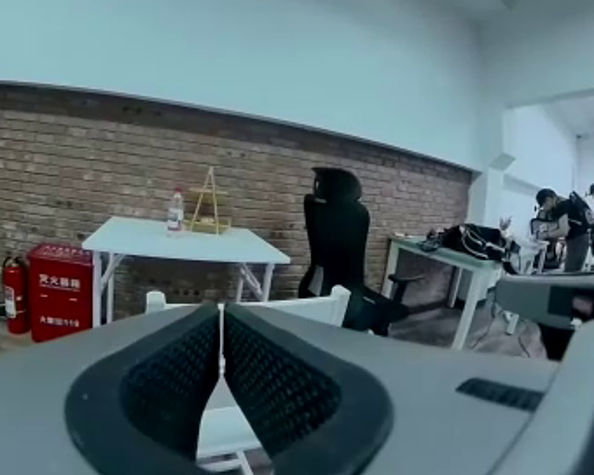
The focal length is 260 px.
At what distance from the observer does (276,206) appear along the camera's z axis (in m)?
1.671

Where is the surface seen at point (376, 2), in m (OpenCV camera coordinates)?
(0.742, -1.711, 1.578)

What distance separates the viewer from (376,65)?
1.670m

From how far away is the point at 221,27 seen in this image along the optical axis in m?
1.114

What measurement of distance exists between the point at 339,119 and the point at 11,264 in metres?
2.118

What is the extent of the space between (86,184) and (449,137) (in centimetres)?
278.7

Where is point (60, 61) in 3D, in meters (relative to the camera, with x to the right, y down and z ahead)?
(-1.140, -0.841, 0.763)

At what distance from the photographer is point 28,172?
0.916 metres

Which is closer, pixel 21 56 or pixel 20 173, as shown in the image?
pixel 21 56

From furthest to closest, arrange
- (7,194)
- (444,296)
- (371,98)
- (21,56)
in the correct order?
(444,296) > (371,98) > (7,194) > (21,56)

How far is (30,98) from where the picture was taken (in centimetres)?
81.1

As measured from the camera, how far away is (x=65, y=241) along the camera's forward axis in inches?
43.68

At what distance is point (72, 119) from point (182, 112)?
2.085ft

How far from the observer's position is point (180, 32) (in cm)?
102.0

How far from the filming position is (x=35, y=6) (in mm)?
576

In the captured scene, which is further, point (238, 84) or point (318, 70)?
point (318, 70)

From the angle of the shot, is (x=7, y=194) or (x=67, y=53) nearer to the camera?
(x=67, y=53)

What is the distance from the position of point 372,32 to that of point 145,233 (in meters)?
2.014

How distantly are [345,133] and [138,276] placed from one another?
5.069 ft

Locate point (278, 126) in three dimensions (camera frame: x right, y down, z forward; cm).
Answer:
(-9.1, -68.3, 155.8)

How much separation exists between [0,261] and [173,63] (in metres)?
1.542

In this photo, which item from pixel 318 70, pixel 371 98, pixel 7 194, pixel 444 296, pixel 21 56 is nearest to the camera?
pixel 21 56

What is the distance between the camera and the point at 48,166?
3.168 feet
